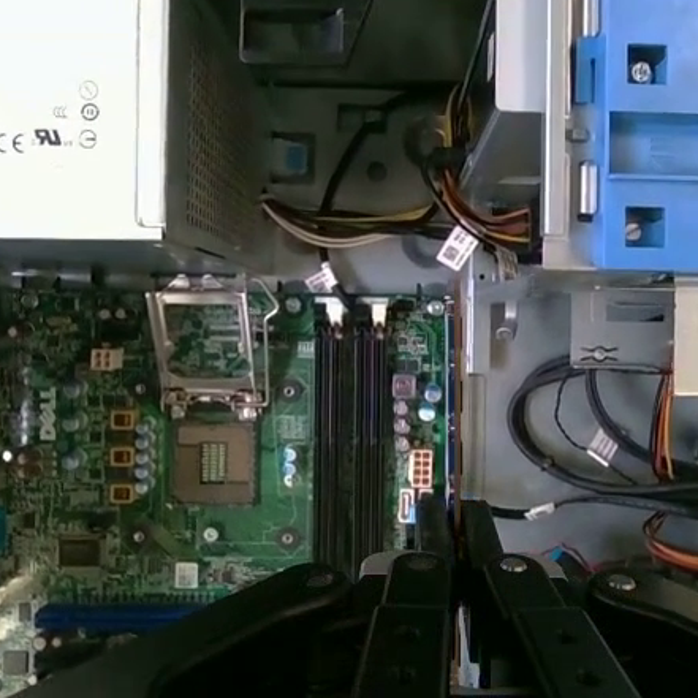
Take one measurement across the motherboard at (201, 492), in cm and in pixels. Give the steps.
Physical span ≈ 22.4 cm
Opposite edges: (0, 492), (443, 492)
Span in the image = 443 - 0 = 443 px
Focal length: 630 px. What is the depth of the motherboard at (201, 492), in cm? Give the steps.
Depth = focal length * physical span / span in the image = 630 * 22.4 / 443 = 31.9 cm
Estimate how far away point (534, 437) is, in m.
0.336
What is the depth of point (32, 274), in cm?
31.4
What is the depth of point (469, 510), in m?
0.160
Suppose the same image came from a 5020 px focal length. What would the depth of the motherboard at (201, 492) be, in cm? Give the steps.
Depth = focal length * physical span / span in the image = 5020 * 22.4 / 443 = 253.8 cm
